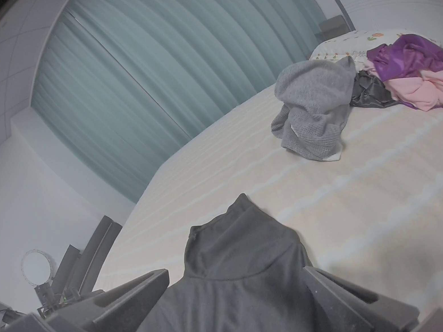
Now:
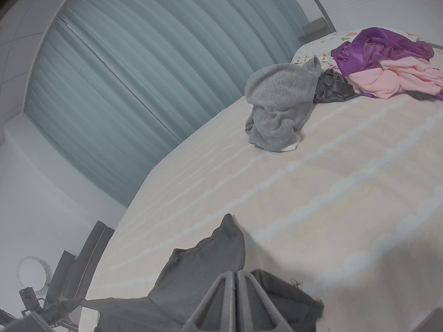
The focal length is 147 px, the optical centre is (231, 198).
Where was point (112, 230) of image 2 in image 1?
[119, 224]
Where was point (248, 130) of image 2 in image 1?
[275, 131]
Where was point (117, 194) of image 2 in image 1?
[125, 189]
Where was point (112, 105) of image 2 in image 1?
[121, 99]
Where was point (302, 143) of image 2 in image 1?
[345, 153]
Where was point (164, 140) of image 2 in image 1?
[174, 136]
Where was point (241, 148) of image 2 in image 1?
[269, 152]
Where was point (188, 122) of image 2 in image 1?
[199, 119]
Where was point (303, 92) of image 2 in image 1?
[342, 93]
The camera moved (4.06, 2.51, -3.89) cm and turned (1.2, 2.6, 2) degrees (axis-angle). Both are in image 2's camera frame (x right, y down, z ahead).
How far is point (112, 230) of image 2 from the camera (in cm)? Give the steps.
Same point in image 1: (119, 224)
Lens distortion: too large to triangulate
Estimated depth ≈ 185.5 cm
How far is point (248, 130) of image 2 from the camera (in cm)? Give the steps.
Same point in image 1: (275, 131)
Lens distortion: too large to triangulate
Estimated depth ≈ 37.8 cm
